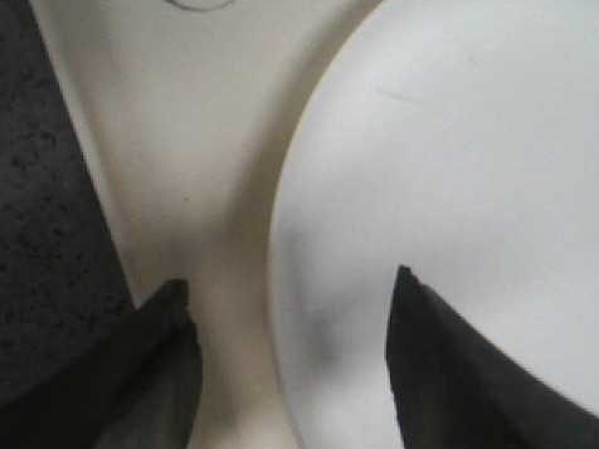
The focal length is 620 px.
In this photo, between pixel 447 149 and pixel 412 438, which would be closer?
pixel 412 438

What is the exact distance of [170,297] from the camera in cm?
11.0

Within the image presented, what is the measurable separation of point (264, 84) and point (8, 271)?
0.077m

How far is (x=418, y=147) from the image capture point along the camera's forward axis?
177 millimetres

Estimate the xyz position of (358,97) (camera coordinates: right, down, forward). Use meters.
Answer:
(0.016, -0.034, 0.165)

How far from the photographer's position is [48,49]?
0.144m

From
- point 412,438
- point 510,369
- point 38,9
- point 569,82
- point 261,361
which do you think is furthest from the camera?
point 569,82

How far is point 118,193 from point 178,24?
1.79 inches

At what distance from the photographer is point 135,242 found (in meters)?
0.151

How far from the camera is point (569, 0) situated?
189 millimetres

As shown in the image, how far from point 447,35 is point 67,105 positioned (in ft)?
0.346

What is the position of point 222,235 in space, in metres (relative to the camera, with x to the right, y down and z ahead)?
(-0.020, 0.003, 0.159)

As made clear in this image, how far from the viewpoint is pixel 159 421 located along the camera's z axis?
0.095 metres

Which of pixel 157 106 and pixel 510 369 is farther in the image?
pixel 157 106

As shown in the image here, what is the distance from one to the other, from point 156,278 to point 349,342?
55 mm

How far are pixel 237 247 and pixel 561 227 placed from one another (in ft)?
0.342

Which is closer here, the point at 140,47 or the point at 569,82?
the point at 140,47

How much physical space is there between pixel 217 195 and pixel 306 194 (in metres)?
0.024

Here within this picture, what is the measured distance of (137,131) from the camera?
0.500 ft

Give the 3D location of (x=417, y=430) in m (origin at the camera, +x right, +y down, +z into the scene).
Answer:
(0.021, 0.036, 0.111)

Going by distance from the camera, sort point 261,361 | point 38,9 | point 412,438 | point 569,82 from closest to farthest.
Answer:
1. point 412,438
2. point 38,9
3. point 261,361
4. point 569,82

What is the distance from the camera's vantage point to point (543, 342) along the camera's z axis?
192 mm

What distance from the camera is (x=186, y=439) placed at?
0.117 metres
